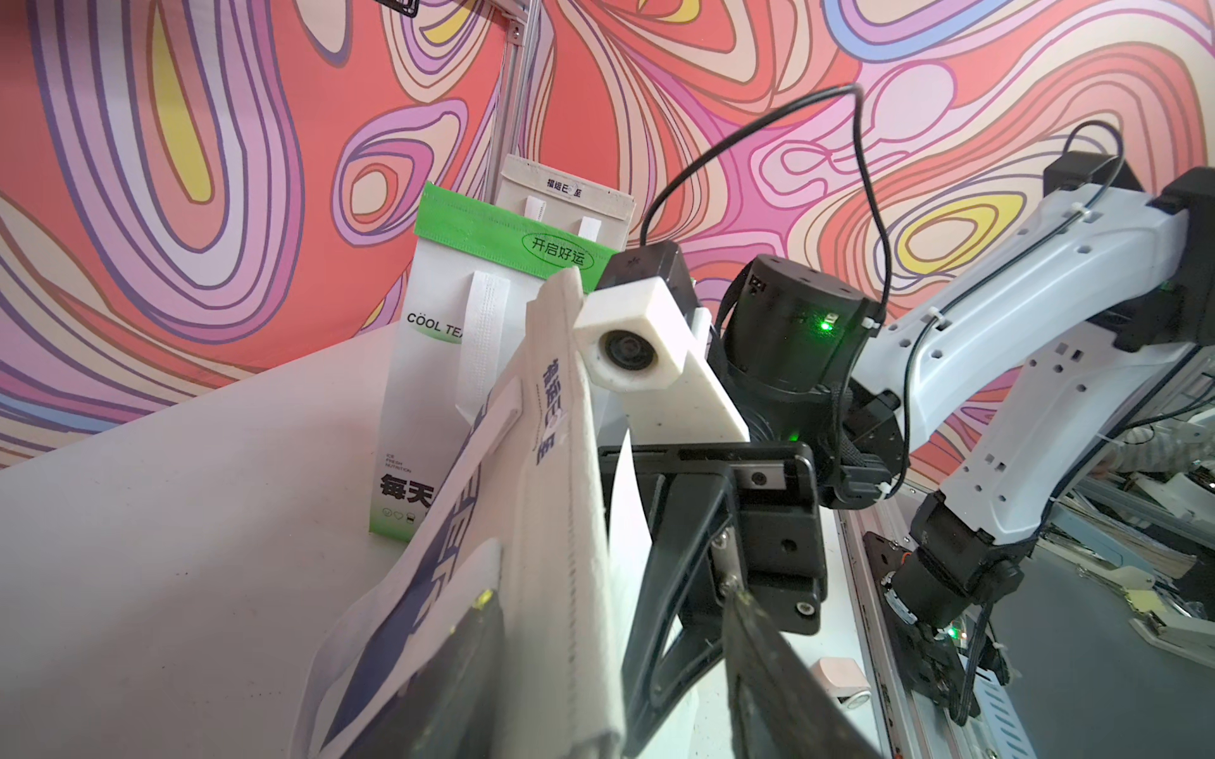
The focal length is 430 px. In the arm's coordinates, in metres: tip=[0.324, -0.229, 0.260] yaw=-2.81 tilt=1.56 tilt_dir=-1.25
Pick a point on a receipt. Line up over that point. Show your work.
Receipt: pixel (621, 513)
Going straight down, the gripper lands: below the picture
Gap right in the picture ≈ 0.005 m
Gap up in the picture ≈ 0.037 m
Picture right, in the arm's axes = (cos(yaw), sin(yaw)) = (cos(-2.81), sin(-2.81)) = (-0.946, -0.326)
Picture up, in the arm's axes = (-sin(yaw), cos(yaw)) = (0.326, -0.946)
Move = gap right · picture right + gap up · picture up = 0.005 · (-0.946, -0.326) + 0.037 · (0.326, -0.946) = (0.007, -0.037) m
Target = tip + move = (0.324, -0.229) + (0.007, -0.037) = (0.331, -0.266) m
Distance to move = √(0.007² + (-0.037)²) = 0.038 m
Lined up to begin with (within 0.02 m)? 0.038 ≥ 0.02, so no
